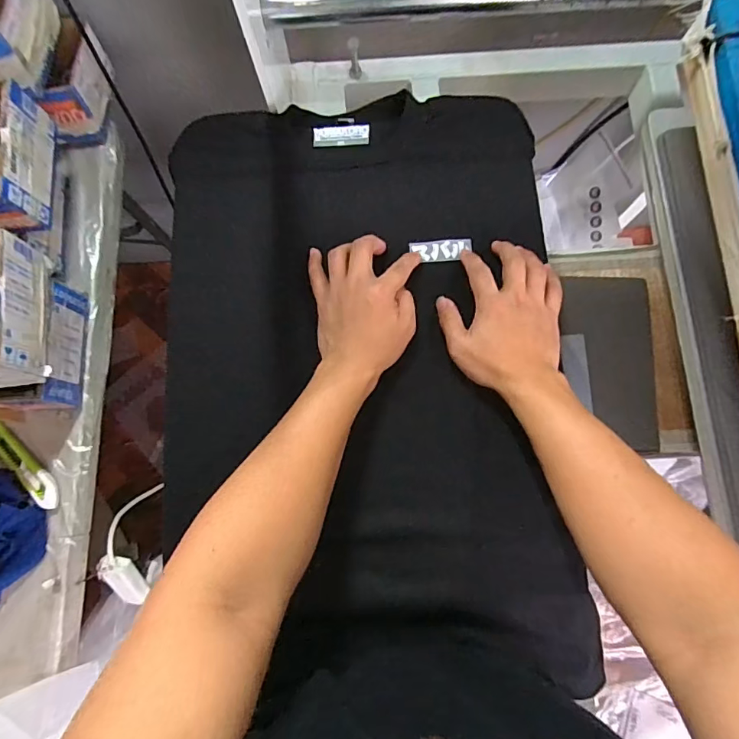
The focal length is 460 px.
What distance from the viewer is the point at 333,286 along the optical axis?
18.19 inches

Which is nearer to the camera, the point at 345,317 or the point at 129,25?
the point at 345,317

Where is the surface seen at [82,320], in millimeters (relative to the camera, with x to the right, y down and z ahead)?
(-399, -69, 638)

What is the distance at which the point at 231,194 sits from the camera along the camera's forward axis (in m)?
0.531

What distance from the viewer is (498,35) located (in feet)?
2.581

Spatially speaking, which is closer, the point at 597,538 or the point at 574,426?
the point at 597,538

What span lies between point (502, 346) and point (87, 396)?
22.21 inches

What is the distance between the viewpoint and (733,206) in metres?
0.405

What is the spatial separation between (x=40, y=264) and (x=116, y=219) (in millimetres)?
188

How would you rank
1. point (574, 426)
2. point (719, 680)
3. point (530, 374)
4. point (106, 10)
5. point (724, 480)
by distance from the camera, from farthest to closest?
1. point (106, 10)
2. point (724, 480)
3. point (530, 374)
4. point (574, 426)
5. point (719, 680)

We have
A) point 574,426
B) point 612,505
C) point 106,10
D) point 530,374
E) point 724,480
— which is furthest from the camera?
point 106,10

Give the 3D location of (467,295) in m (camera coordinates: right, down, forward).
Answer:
(0.103, -0.078, 0.482)

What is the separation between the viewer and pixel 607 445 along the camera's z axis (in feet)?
1.188

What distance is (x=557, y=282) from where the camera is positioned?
47.7 centimetres

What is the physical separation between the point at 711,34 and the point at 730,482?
0.424 metres

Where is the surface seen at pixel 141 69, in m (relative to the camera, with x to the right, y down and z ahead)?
(-0.381, -0.501, 0.766)

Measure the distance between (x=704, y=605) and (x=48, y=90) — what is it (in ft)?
2.907

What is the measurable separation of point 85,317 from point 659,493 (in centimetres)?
70.2

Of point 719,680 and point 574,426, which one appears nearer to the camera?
point 719,680

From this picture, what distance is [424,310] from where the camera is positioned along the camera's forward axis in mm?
484

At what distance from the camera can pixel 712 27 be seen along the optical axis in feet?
1.367

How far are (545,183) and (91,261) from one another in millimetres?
998

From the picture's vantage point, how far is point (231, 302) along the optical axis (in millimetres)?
510
